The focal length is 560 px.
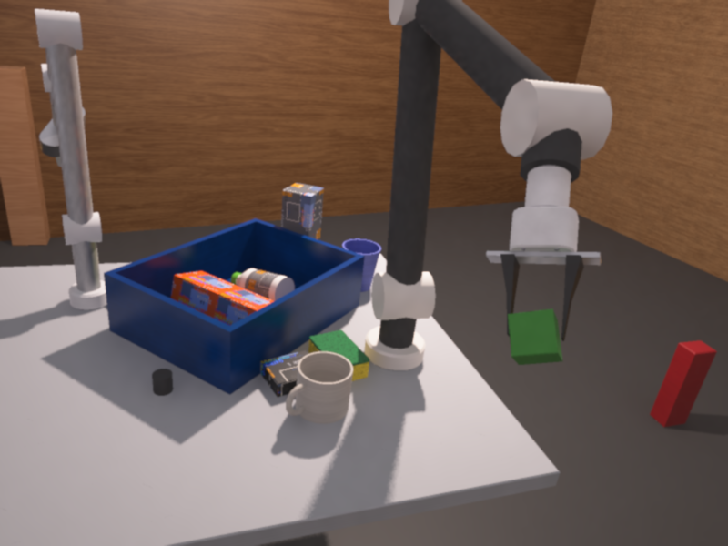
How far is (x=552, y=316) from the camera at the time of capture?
0.566 meters

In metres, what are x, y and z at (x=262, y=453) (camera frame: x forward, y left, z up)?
(0.802, 0.145, -0.259)

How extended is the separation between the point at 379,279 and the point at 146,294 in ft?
1.298

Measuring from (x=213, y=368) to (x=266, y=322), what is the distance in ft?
0.366

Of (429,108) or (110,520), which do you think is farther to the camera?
(429,108)

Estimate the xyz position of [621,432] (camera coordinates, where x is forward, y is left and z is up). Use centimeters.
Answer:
(213.8, -98.4, -60.9)

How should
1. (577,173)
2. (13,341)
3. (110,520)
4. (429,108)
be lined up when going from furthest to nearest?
1. (13,341)
2. (429,108)
3. (110,520)
4. (577,173)

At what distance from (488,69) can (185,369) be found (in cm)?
67.3

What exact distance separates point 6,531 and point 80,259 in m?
0.539

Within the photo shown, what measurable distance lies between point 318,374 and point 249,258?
474mm

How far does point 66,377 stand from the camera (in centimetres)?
90.9

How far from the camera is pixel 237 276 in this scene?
1170mm

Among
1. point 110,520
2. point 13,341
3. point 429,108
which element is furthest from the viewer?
point 13,341

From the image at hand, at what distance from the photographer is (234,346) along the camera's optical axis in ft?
2.890

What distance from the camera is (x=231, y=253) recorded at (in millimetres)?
1253

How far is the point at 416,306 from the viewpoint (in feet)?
3.210

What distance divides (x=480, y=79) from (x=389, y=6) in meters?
0.282

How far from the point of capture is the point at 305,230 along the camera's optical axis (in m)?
1.262

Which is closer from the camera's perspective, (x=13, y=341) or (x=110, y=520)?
(x=110, y=520)

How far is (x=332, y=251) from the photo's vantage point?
3.947 feet

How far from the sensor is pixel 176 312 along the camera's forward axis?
91.7 centimetres

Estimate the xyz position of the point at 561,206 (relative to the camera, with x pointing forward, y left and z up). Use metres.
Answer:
(0.608, -0.214, 0.073)
